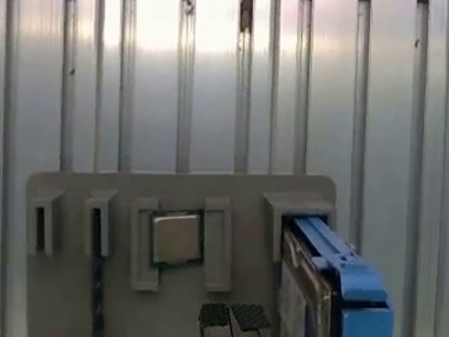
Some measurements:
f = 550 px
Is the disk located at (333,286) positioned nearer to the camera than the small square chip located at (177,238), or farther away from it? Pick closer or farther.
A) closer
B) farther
A) closer
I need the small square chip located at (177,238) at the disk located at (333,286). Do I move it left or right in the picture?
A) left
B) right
B) right
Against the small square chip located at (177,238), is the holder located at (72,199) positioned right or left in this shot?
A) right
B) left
B) left
